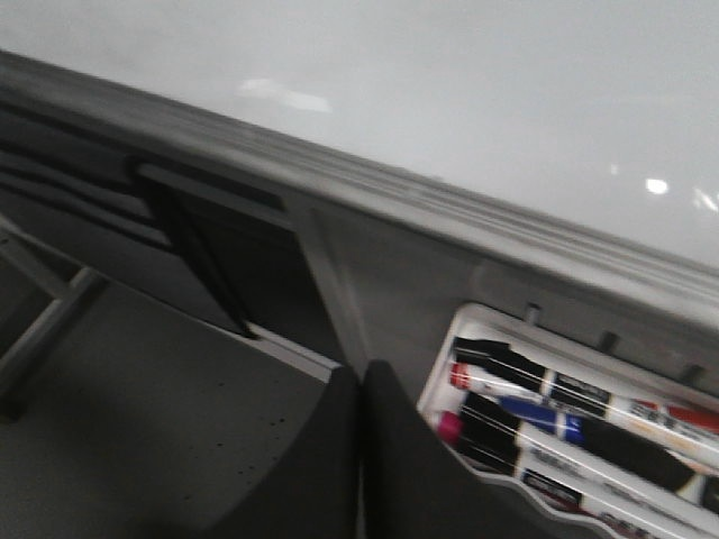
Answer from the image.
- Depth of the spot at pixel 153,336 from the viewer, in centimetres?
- 128.3 centimetres.
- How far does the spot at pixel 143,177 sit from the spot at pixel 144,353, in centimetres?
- 94.2 centimetres.
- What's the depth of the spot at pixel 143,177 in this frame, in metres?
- 0.427 metres.
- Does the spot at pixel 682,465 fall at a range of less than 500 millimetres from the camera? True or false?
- True.
